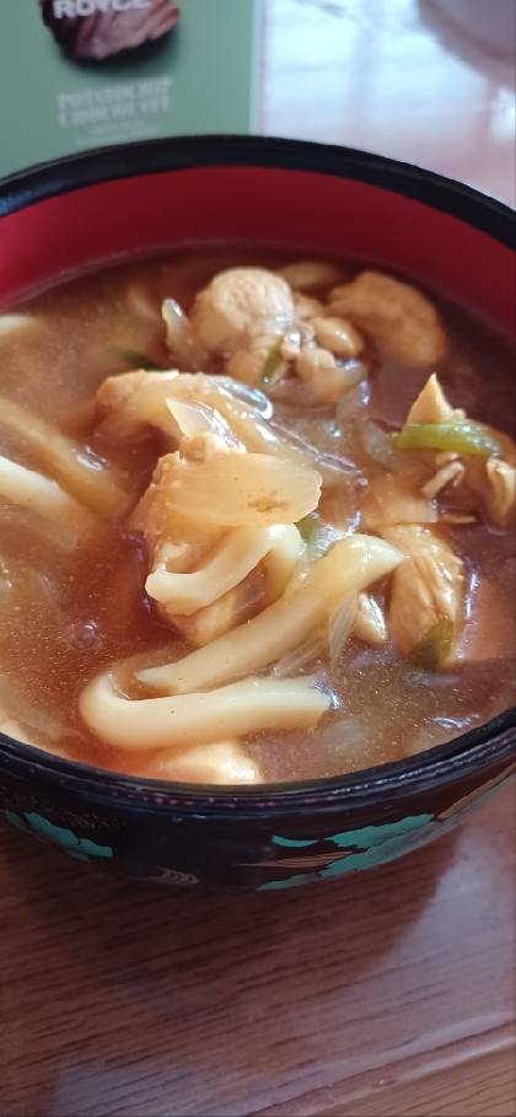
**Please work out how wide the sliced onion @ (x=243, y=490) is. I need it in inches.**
The sliced onion @ (x=243, y=490) measures 0.7 in across.

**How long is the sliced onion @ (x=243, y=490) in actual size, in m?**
Measured along its longest side, the sliced onion @ (x=243, y=490) is about 0.036 m.

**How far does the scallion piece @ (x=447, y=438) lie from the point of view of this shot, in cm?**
Relative to the camera, the scallion piece @ (x=447, y=438) sits at a depth of 35.1 cm.

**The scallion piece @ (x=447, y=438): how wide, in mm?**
To fit around the scallion piece @ (x=447, y=438), the fingers should spread 8 mm.

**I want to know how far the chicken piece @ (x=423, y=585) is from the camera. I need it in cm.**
The chicken piece @ (x=423, y=585) sits 32.5 cm from the camera.

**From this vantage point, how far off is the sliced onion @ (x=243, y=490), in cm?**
The sliced onion @ (x=243, y=490) sits 31.6 cm from the camera.

